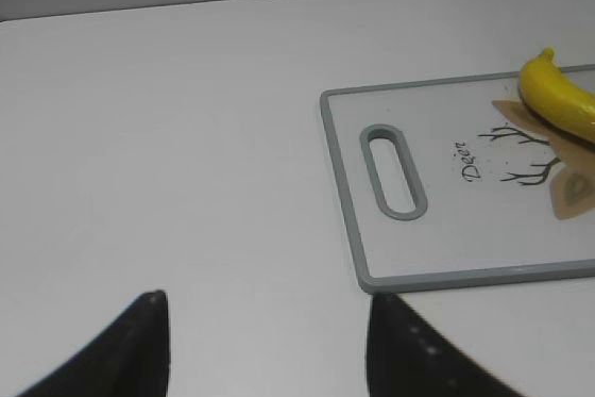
* **the banana seen at 565,105 offset left or right of the gripper:** 10in to the right
* **forward gap from the fingertips along the gripper's axis to the banana seen at 565,105:** 13in
